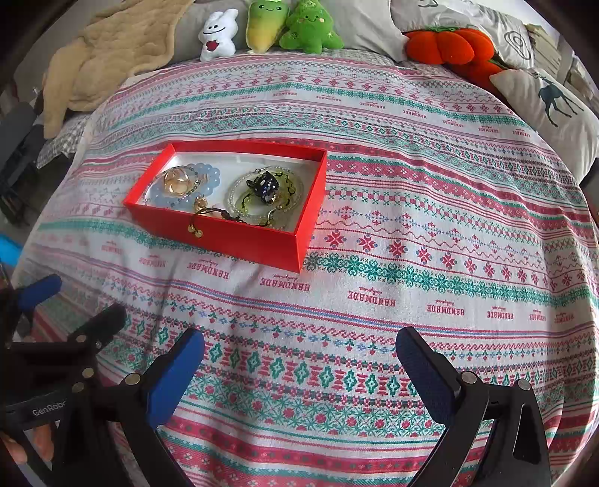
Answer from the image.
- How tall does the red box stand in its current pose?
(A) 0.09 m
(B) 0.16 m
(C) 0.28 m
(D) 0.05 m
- D
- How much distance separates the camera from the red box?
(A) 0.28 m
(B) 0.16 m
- B
